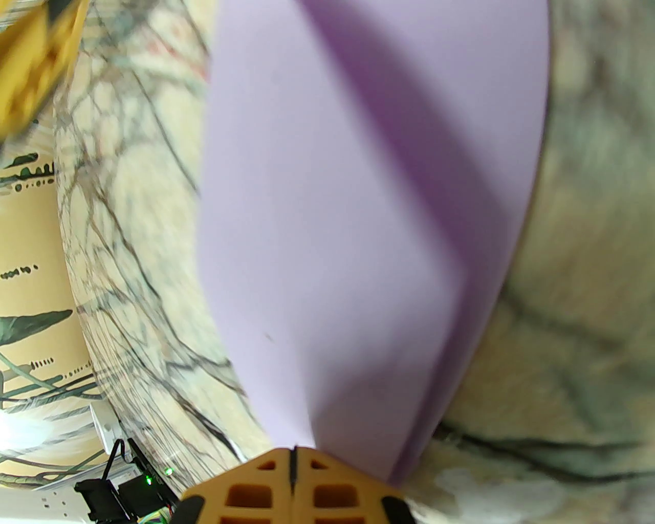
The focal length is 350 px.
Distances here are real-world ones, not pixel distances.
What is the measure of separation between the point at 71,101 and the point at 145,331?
257mm

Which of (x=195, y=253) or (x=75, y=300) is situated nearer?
(x=195, y=253)

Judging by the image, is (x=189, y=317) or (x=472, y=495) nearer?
(x=472, y=495)

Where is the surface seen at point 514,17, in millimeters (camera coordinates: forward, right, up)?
(36, 37, 42)

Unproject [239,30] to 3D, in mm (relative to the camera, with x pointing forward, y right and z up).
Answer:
(80, -16, 68)

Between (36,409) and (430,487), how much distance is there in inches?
29.58

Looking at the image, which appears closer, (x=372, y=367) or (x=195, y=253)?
(x=372, y=367)

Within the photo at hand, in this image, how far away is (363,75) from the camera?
0.199 feet

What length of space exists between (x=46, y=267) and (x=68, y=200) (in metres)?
0.248

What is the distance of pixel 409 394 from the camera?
0.071 meters

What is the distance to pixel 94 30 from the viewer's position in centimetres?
18.5

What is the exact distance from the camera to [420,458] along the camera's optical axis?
7.3 centimetres

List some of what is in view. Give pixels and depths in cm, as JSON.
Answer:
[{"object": "paper plane", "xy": [332, 231], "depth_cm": 7.6}]

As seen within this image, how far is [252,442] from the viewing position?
0.135 m

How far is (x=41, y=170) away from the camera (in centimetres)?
44.2

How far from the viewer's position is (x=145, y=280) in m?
0.172

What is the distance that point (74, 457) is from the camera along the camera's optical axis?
1.868 ft

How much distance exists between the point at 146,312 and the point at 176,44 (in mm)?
144
